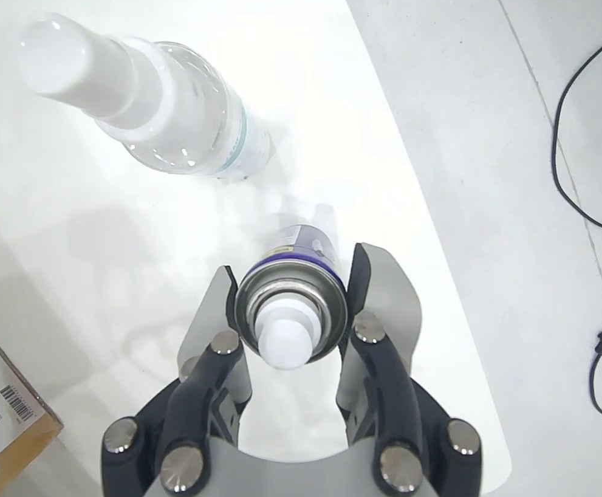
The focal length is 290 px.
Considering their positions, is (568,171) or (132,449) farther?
(568,171)

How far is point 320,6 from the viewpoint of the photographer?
0.517 ft

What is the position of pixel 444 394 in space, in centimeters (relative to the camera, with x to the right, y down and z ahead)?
(10.5, 10.9, 21.1)

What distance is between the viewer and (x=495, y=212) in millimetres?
697

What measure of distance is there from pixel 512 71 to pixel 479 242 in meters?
0.39

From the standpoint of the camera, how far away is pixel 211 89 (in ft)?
0.29

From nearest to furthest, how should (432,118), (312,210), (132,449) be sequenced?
1. (132,449)
2. (312,210)
3. (432,118)

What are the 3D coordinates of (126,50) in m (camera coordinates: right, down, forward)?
(-0.038, -0.042, 0.062)

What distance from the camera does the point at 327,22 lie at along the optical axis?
0.16m

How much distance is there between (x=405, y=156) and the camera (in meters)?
0.17

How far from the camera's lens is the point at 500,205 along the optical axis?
692 millimetres

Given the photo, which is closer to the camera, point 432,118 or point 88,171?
point 88,171

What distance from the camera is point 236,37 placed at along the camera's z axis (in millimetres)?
163

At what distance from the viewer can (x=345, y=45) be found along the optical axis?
162mm

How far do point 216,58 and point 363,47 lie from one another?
8.4 cm

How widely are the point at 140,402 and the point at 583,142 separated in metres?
0.97

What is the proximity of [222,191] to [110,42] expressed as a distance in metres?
0.13

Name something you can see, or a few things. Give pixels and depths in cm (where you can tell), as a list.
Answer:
- transparent white-capped bottle (169, 115)
- white table (179, 6): 16.2 cm
